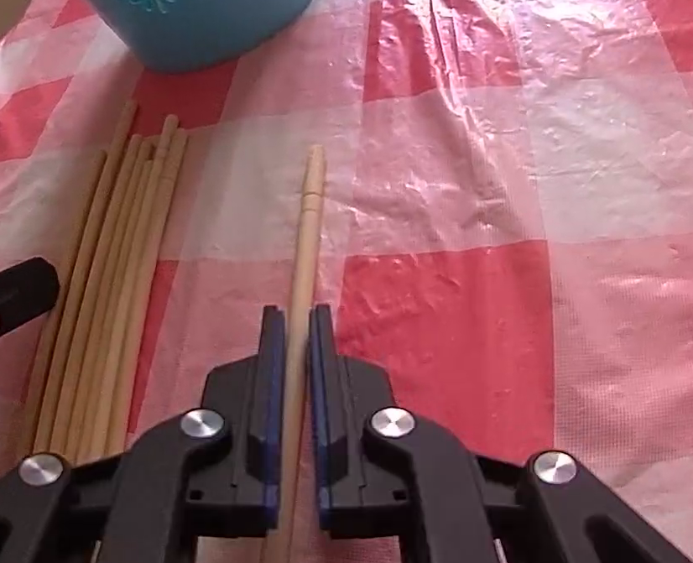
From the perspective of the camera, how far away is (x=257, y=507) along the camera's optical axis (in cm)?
7.3

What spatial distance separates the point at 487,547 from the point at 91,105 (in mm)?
238

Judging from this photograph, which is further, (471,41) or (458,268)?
(471,41)

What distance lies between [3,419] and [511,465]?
0.164 metres

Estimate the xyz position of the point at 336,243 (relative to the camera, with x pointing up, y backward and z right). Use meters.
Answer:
(0.011, -0.145, -0.003)

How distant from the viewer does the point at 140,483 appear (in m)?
0.068

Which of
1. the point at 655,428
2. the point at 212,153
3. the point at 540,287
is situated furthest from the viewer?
the point at 212,153

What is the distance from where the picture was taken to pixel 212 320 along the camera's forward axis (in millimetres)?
145

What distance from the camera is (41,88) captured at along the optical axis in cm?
23.8

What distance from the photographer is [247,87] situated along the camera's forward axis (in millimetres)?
185

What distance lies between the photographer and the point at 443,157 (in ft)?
0.480

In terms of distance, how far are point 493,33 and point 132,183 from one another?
143 millimetres

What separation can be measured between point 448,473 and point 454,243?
2.85 inches

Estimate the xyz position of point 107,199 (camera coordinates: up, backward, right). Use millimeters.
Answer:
(30, -182, -92)

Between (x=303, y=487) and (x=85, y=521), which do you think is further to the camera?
(x=303, y=487)

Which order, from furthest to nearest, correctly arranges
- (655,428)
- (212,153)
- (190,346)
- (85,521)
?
(212,153)
(190,346)
(655,428)
(85,521)

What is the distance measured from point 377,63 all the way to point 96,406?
0.486 ft

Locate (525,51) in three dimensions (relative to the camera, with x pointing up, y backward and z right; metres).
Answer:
(0.074, -0.153, 0.062)

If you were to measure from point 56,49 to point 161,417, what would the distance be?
0.806 feet

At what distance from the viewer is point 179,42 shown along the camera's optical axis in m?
0.184

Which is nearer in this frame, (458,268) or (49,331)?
(458,268)

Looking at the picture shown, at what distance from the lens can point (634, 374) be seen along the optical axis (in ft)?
0.344

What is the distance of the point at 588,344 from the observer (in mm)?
112
